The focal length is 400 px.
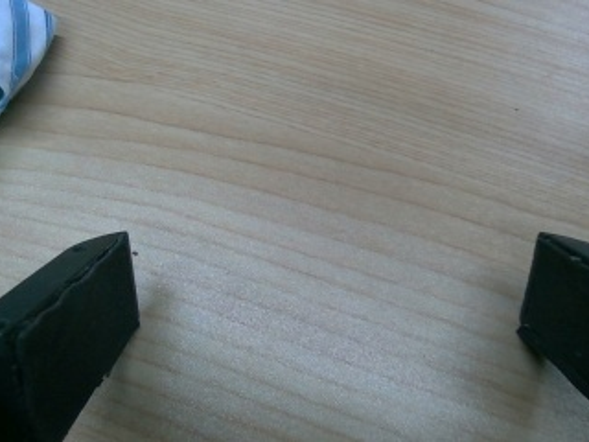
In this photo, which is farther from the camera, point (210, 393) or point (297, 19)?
point (297, 19)

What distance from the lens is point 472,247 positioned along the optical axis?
0.104 meters

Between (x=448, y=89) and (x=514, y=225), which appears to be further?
(x=448, y=89)

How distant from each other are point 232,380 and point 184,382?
0.011 meters

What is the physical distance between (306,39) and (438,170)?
0.066m

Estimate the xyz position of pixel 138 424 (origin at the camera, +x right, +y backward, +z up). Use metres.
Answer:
(-0.033, -0.085, -0.044)

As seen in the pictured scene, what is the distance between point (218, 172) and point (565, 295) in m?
0.086

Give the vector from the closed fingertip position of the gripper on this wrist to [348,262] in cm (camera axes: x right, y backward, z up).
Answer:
(0.5, 1.1, -0.4)

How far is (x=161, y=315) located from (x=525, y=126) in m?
0.118

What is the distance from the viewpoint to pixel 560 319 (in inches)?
2.77

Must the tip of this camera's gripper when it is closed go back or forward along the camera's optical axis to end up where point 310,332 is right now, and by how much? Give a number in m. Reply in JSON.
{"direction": "back", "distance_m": 0.019}

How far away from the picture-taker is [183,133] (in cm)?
12.0

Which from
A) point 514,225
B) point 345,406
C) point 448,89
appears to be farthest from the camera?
point 448,89

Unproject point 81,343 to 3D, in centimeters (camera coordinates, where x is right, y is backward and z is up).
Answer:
(-3.5, -6.6, -2.0)

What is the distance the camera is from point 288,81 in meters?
0.129

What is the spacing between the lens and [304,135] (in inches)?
4.71

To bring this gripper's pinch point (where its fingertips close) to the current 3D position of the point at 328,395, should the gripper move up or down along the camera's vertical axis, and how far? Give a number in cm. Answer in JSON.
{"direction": "down", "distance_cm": 3.2}

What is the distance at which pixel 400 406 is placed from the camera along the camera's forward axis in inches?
3.40

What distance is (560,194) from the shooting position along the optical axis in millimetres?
111

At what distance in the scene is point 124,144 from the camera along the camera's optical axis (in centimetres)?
11.8

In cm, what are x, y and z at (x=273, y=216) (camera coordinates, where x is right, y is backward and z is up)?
(-0.6, -10.8, 0.1)

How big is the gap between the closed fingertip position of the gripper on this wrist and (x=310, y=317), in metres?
0.024

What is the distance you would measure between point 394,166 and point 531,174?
3.9 cm

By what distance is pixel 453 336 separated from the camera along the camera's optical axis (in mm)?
93

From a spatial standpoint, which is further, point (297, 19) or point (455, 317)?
point (297, 19)

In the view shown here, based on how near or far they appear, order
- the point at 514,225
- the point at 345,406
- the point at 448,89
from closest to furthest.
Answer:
the point at 345,406 → the point at 514,225 → the point at 448,89

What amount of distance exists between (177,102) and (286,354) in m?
0.084
